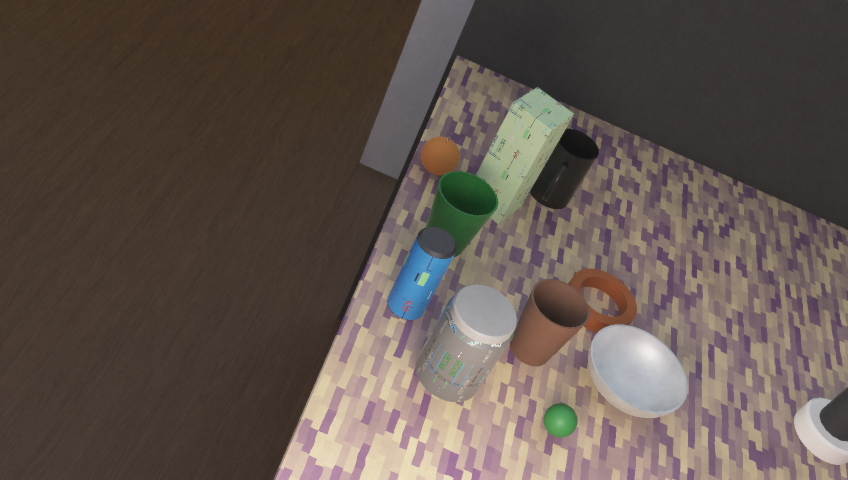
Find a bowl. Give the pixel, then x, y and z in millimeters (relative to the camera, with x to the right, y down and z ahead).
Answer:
[636, 372], at (300, 187, 1274)

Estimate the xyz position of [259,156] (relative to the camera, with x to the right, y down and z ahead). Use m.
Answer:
(-0.468, -0.238, 2.566)

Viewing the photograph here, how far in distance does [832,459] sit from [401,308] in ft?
2.14

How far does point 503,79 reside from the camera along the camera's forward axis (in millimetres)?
1695

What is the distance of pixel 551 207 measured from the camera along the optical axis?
1.47 m

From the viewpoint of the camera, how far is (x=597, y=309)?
1344 millimetres

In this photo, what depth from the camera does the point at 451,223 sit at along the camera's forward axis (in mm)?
1255

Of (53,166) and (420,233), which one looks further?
(53,166)

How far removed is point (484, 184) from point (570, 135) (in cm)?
23.6

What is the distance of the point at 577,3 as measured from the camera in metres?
1.58

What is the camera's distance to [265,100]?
274.6 centimetres

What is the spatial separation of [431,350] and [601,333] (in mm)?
278

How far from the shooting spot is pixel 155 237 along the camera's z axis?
223.9cm

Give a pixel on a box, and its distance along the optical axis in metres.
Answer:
(522, 149), 1.313 metres

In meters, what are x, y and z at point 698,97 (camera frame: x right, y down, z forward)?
(0.500, -0.259, 1.642)

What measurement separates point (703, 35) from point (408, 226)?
0.65 metres

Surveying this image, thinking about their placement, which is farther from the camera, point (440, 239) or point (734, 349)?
point (734, 349)

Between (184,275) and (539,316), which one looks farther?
(184,275)

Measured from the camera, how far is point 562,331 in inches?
45.33
